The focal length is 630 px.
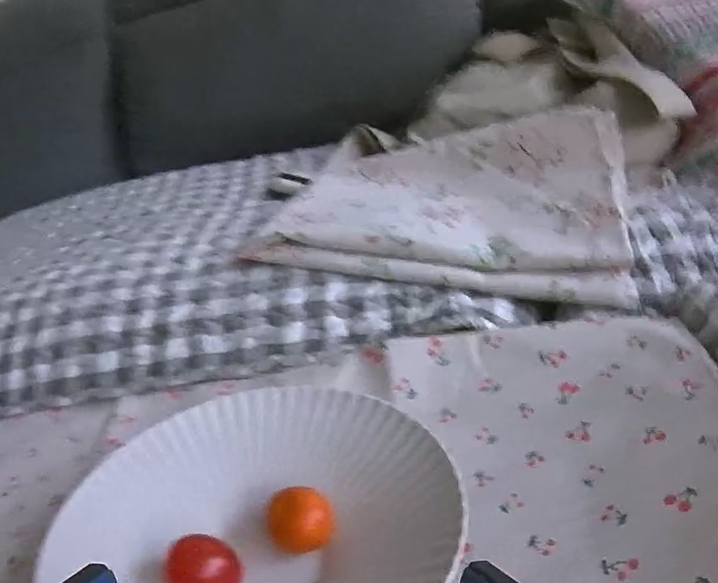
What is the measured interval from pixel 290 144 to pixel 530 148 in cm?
42.8

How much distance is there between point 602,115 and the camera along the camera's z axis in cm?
52.1

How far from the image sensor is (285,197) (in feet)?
2.229

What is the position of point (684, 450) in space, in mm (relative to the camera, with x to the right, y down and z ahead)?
(172, 74, 289)

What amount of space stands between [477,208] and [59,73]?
783 mm

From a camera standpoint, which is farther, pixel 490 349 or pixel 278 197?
pixel 278 197

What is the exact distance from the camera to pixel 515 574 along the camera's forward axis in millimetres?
264

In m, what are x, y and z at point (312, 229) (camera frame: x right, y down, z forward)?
(-0.036, -0.050, 0.498)

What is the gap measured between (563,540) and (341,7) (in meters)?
0.790

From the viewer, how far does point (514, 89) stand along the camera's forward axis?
0.646m

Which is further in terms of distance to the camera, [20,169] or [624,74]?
[20,169]

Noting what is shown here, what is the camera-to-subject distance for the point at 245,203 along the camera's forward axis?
695mm

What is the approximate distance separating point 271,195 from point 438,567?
52.2 cm

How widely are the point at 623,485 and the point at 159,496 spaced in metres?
0.252

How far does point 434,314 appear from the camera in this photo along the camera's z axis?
43.1 centimetres

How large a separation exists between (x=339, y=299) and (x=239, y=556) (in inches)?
8.48

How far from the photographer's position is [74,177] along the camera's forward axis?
94.2 centimetres

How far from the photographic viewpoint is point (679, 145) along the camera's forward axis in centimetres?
52.9

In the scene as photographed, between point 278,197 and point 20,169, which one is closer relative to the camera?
point 278,197

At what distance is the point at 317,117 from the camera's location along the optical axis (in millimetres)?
871

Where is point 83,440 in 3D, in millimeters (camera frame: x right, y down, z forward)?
(-203, 105, 421)

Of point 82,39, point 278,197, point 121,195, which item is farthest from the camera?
point 82,39

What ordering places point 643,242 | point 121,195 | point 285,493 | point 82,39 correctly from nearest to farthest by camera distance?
1. point 285,493
2. point 643,242
3. point 121,195
4. point 82,39
